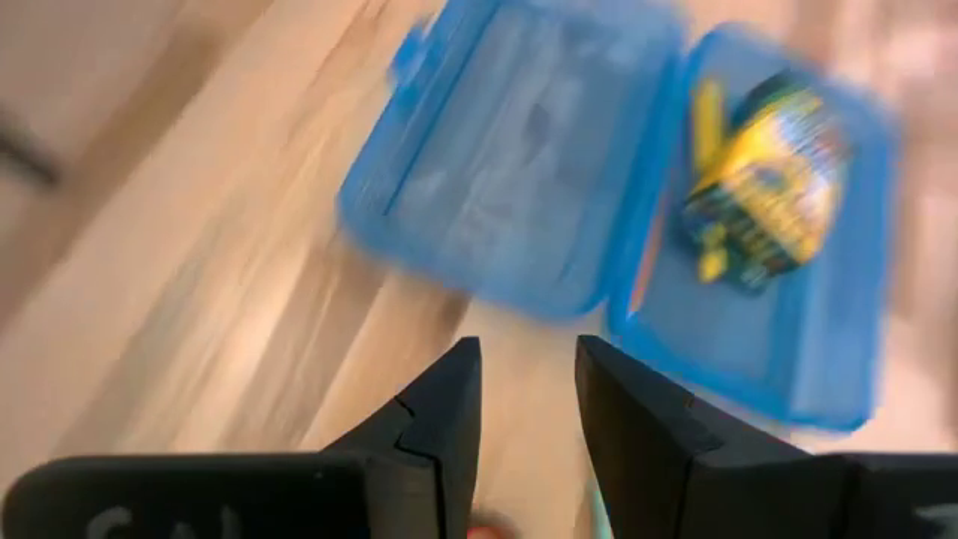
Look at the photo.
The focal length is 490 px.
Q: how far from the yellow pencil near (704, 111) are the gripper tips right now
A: Approximately 26.6 cm
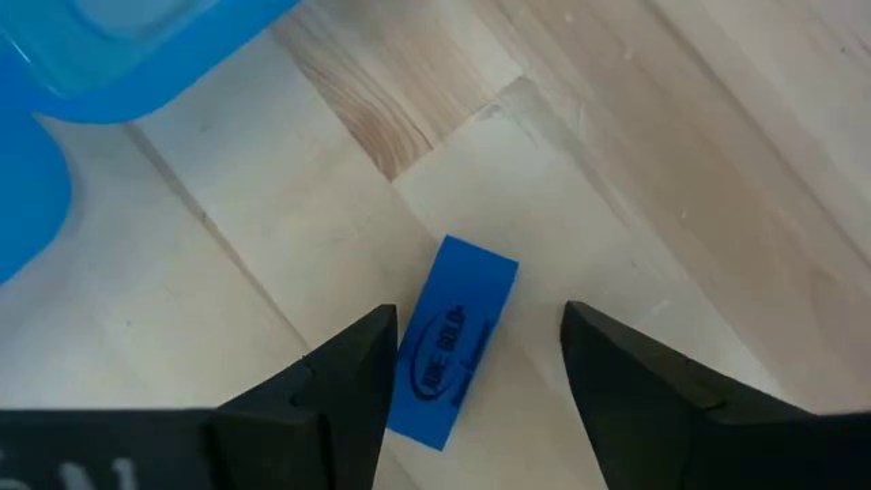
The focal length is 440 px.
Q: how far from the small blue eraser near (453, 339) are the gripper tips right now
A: Approximately 0.8 cm
